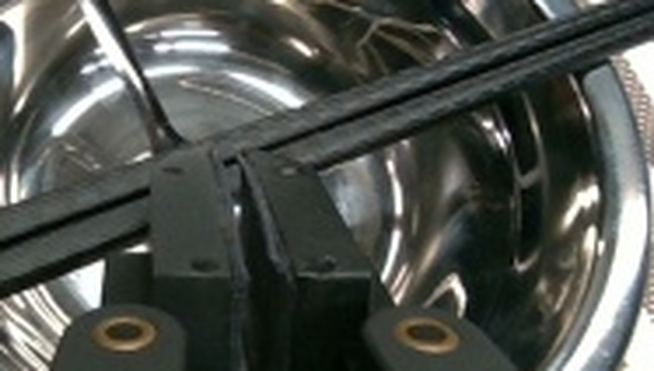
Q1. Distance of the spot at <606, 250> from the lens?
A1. I'd say 0.132 metres.

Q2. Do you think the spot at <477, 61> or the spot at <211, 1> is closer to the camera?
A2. That's the spot at <477, 61>.

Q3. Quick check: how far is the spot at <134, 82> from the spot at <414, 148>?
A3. My estimate is 0.063 metres.

